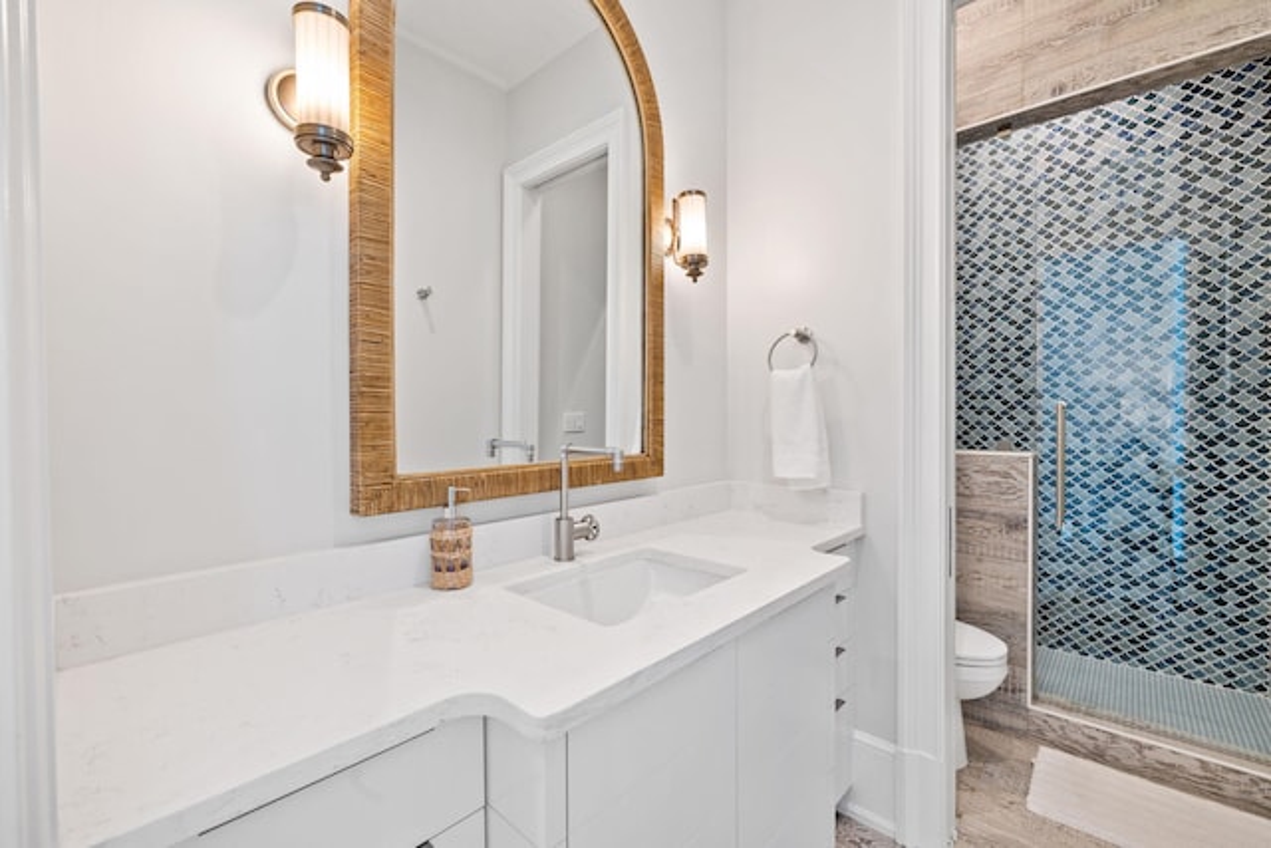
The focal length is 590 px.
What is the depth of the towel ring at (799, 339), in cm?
178.7
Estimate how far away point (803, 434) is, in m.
1.718
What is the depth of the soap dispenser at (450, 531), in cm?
116.4
